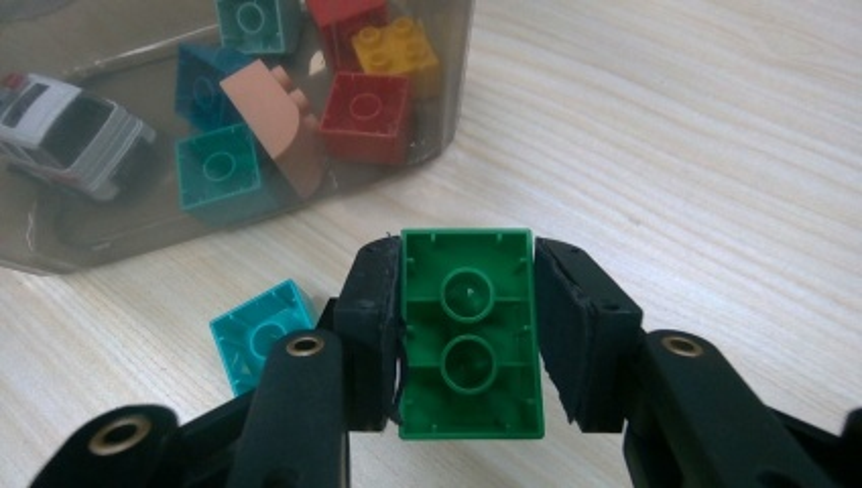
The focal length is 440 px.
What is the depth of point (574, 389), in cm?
7.8
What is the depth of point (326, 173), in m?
0.186
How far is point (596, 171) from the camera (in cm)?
19.2
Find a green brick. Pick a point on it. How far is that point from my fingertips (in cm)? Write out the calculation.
Where the fingertips would meet: at (465, 269), depth ≈ 11.2 cm
Green brick: at (470, 399), depth ≈ 9.1 cm
Forward = object depth − fingertip depth = 9.1 − 11.2 = -2.1 cm
Right of the fingertips ≈ -0.1 cm
Down from the fingertips ≈ 2.5 cm
Distance = √(forward² + right² + down²) = √((-2.1)² + (-0.1)² + 2.5²) = 3.3 cm
